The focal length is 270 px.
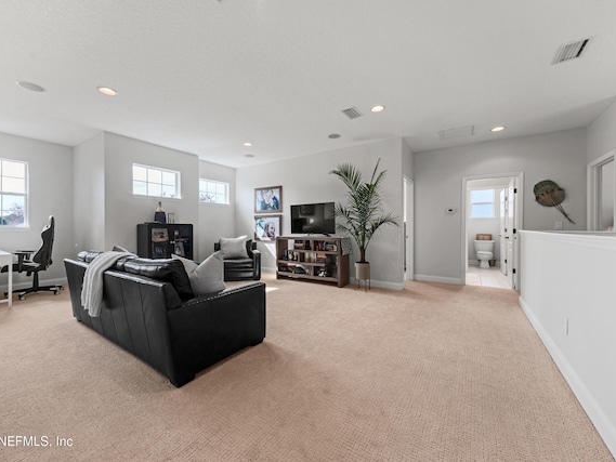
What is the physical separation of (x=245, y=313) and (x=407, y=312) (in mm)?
2181

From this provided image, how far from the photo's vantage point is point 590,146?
163 inches

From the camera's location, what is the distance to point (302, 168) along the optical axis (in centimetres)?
585

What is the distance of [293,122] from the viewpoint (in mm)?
3963

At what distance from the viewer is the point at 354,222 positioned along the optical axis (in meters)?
5.13

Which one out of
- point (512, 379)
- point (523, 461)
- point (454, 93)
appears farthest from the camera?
point (454, 93)

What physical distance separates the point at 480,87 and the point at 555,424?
3066 millimetres

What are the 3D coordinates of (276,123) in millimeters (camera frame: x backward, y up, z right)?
(-3996, 1589, -473)

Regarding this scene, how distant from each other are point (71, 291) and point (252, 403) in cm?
269

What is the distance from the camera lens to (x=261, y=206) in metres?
6.47

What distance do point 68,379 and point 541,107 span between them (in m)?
5.63

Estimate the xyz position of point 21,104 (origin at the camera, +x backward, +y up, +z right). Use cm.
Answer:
(-327, 158, -358)

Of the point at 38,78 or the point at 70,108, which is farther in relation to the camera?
the point at 70,108

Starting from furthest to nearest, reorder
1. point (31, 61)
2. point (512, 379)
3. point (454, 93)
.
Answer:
point (454, 93) > point (31, 61) > point (512, 379)

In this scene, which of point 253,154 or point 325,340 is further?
point 253,154

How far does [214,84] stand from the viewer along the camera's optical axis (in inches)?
113

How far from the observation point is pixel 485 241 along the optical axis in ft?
23.0

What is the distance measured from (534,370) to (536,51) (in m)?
2.65

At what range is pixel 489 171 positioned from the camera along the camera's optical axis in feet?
16.1

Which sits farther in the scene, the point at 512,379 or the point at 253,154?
the point at 253,154

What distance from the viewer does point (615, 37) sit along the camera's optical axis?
2.22 meters

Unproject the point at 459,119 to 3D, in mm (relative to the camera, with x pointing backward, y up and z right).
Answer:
(-3893, 1581, 2142)

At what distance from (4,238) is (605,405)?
7.23 m
